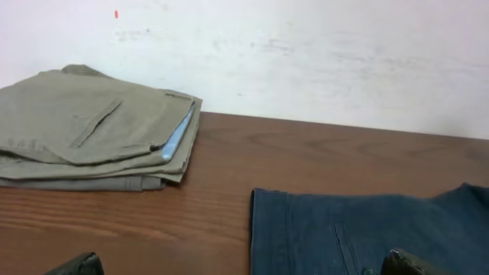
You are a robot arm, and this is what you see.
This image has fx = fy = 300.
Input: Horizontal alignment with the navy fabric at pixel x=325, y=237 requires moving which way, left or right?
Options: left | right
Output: right
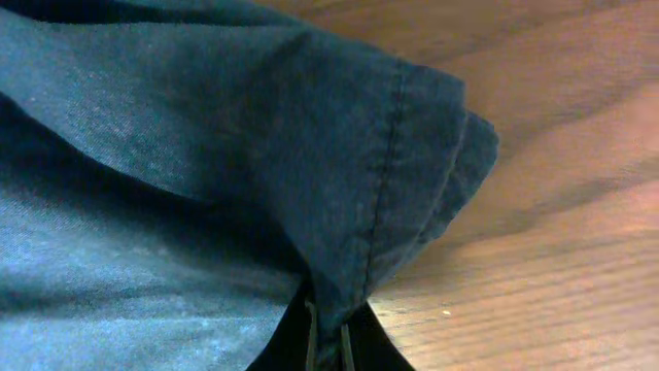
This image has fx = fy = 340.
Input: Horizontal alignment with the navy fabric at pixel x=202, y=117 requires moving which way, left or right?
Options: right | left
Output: left
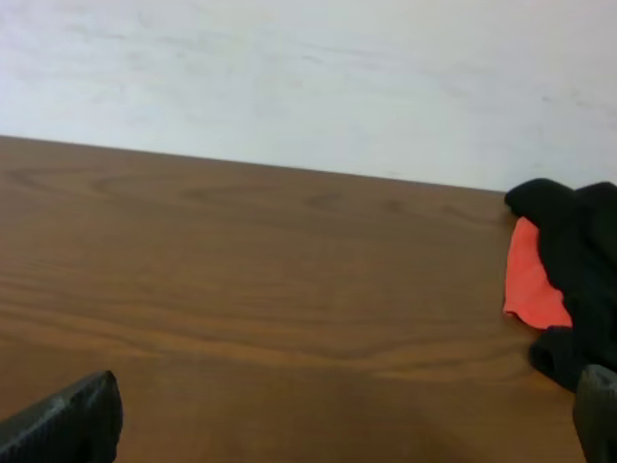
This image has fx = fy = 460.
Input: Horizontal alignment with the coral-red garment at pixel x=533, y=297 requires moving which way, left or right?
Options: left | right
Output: right
